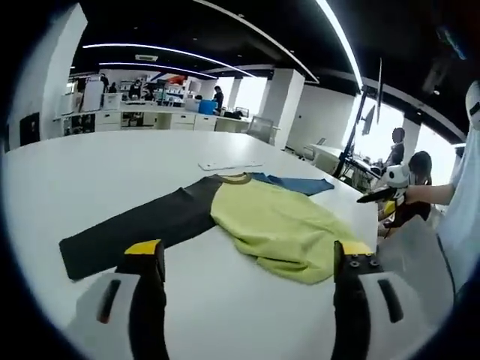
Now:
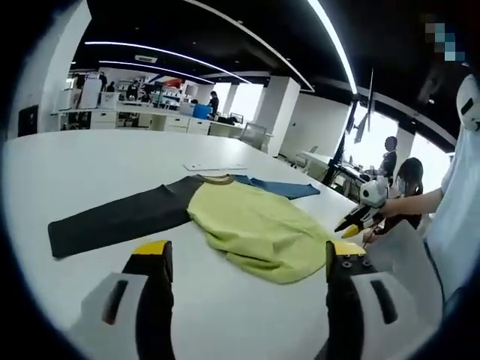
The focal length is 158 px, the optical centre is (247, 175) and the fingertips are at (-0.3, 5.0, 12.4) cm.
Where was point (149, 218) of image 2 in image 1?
[171, 226]
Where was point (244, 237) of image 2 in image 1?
[272, 240]
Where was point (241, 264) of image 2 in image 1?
[271, 268]
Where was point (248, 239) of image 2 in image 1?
[276, 242]
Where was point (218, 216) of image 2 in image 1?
[242, 218]
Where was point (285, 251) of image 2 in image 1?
[310, 251]
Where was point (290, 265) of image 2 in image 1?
[316, 265]
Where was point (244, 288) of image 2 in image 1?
[271, 290]
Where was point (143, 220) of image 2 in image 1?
[164, 228]
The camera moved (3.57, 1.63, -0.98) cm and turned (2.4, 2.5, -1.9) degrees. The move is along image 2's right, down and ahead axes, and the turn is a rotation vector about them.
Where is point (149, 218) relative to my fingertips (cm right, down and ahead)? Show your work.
Match in image 1: (171, 226)
Lens distortion: too large to triangulate
Estimated depth ~ 25.8 cm
Right of the camera ~ -19.2 cm
Down from the camera ~ 8.3 cm
From the fingertips = (right, down, depth) - fingertips = (-19.2, 8.3, 25.8) - (-0.3, 5.0, 12.4) = (-18.9, 3.3, 13.4) cm
Between the fingers? no
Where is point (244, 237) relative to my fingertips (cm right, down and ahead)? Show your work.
Match in image 1: (272, 240)
Lens distortion: too large to triangulate
Estimated depth ~ 26.6 cm
Right of the camera ~ -0.5 cm
Down from the camera ~ 10.9 cm
From the fingertips = (right, down, depth) - fingertips = (-0.5, 10.9, 26.6) - (-0.3, 5.0, 12.4) = (-0.2, 5.9, 14.2) cm
Between the fingers? no
